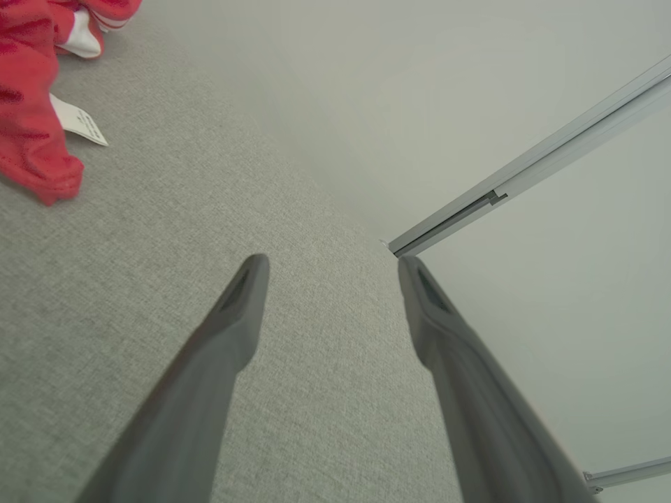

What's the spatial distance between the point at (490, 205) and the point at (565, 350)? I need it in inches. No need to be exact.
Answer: 18
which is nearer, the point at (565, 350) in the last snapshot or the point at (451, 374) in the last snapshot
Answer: point at (451, 374) in the last snapshot
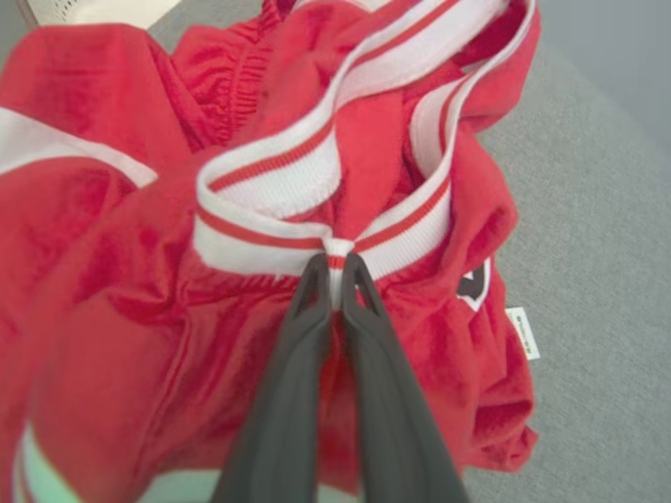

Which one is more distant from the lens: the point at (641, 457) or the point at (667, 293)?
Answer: point at (667, 293)
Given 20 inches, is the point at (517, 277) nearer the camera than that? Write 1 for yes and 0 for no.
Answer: 1
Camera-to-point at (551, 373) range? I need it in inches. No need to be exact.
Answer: 7
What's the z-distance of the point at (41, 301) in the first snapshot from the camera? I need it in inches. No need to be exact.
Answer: 6
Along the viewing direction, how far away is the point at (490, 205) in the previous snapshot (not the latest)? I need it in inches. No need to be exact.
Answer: 27
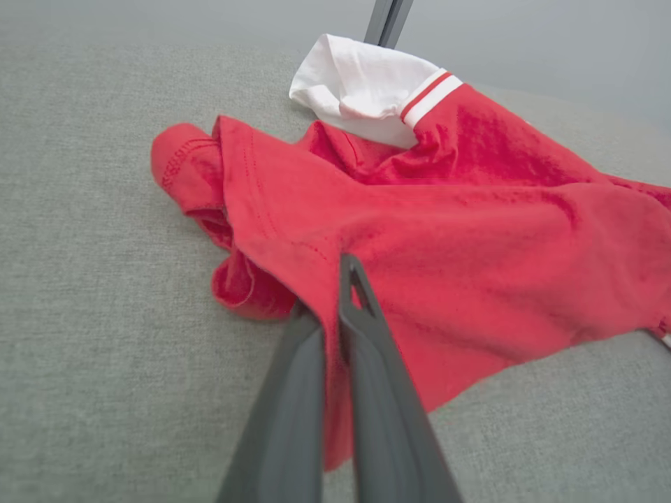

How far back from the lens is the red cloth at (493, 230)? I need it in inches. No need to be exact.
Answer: 6
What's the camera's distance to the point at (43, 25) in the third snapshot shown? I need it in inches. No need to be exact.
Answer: 11
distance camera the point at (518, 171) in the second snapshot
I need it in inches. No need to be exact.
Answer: 8
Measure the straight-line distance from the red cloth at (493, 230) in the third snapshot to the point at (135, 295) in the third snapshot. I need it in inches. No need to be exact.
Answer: 7
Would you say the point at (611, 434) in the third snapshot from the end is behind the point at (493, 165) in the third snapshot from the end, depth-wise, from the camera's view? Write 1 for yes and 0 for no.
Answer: 1
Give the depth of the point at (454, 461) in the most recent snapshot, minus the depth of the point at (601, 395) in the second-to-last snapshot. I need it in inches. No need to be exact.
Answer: -1
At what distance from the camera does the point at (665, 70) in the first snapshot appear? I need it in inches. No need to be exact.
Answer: 20
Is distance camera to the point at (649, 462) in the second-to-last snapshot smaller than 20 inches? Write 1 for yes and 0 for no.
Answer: 1
